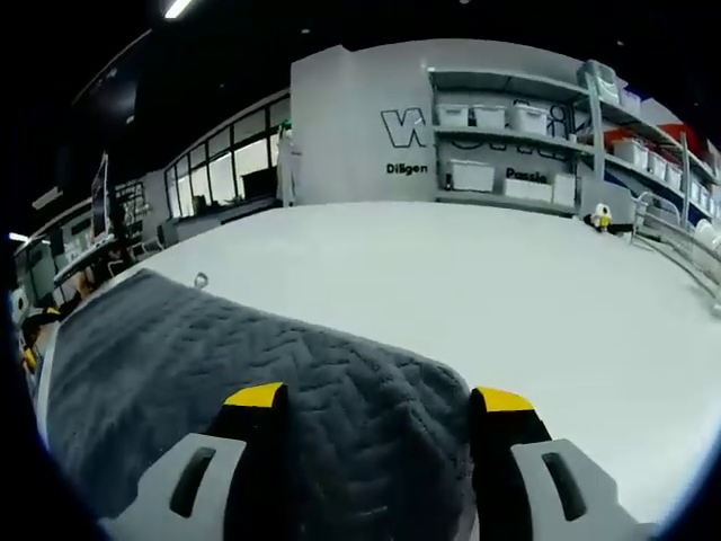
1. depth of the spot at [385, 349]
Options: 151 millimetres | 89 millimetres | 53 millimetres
151 millimetres
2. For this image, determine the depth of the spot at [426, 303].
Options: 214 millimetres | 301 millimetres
214 millimetres
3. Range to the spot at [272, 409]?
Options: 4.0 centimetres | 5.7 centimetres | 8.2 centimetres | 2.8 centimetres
8.2 centimetres
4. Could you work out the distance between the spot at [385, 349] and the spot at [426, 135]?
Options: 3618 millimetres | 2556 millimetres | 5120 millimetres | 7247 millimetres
2556 millimetres
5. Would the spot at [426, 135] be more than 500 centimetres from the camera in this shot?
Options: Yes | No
No
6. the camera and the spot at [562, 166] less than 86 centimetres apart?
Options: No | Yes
No
